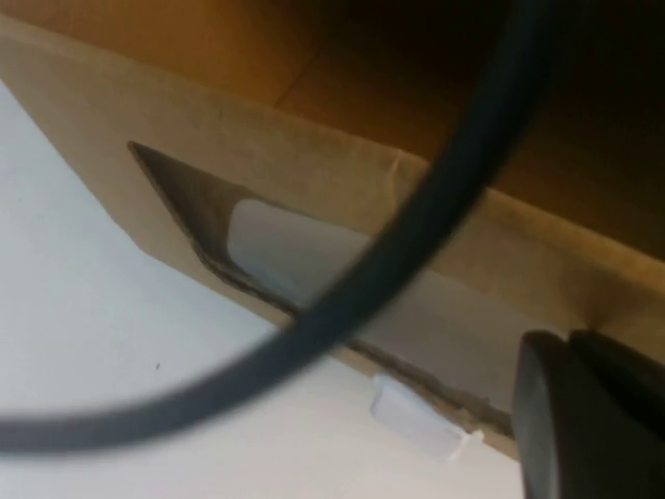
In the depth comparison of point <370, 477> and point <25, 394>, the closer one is point <370, 477>.
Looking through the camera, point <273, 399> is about 40.5 centimetres away.
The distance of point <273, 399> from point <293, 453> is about 3.7 centimetres.
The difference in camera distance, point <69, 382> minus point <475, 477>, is 7.1 centimetres.
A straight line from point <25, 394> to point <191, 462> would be 13.4 centimetres long.
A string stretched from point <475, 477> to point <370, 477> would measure 6.0 centimetres.
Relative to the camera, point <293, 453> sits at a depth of 38.6 centimetres.
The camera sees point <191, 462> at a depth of 39.3 centimetres.
